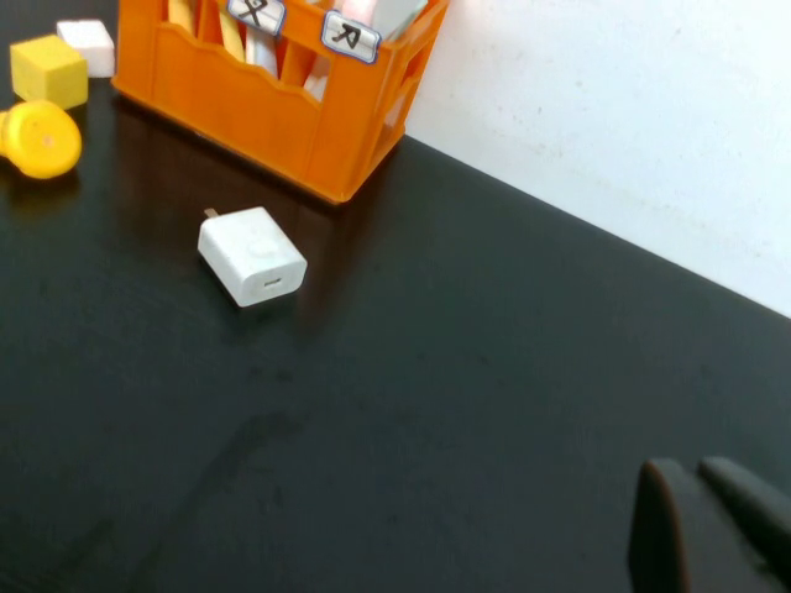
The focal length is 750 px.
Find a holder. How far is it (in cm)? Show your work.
Pixel: (249, 104)
Edges: (136, 101), (412, 101)
Size in the image = 412 - 136 = 276 px
Real size ~ 21.0 cm
Distance = focal length * real size / size in the image = 750 * 21.0 / 276 = 57.1 cm
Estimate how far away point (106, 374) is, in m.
0.403
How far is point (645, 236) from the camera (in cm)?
65.2
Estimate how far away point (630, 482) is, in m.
0.472
